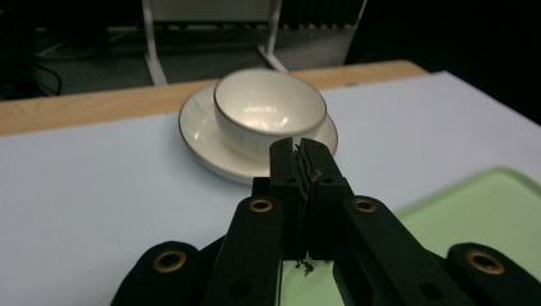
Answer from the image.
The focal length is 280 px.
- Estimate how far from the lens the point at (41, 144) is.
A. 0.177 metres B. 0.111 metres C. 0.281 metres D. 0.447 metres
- C. 0.281 metres
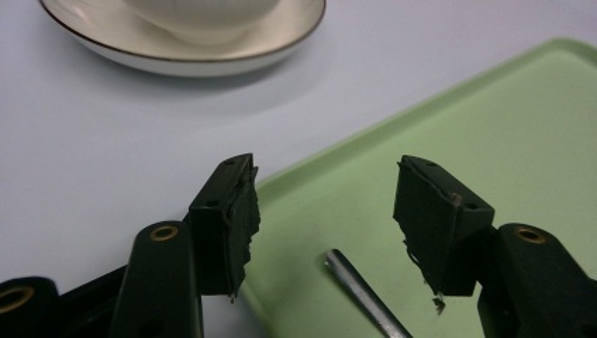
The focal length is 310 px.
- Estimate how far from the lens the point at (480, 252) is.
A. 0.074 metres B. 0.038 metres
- A. 0.074 metres
